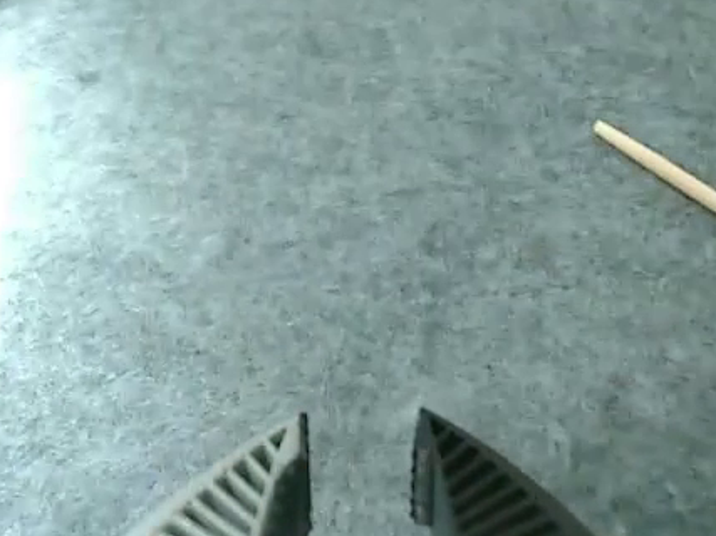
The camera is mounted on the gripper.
1. Depth reading at pixel (191, 359)? Round it.
25 cm.
2. Is pixel (79, 520) farther from the camera than pixel (322, 290), or is it the other way around?
Pixel (322, 290).
3. I want to know how far pixel (79, 520) is from pixel (191, 359). Round it.
6 cm.
4. Next, the distance between pixel (574, 61) and pixel (466, 188). Round it.
8 cm.
